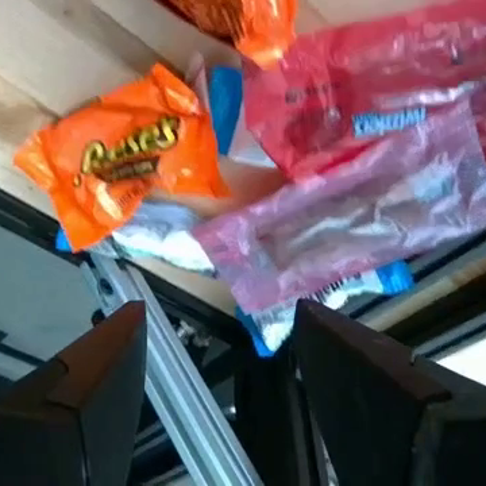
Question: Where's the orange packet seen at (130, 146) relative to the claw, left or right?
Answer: left

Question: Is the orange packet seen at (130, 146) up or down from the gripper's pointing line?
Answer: up

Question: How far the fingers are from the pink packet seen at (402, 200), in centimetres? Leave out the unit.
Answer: 9.6

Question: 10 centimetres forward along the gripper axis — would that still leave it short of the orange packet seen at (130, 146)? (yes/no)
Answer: No.

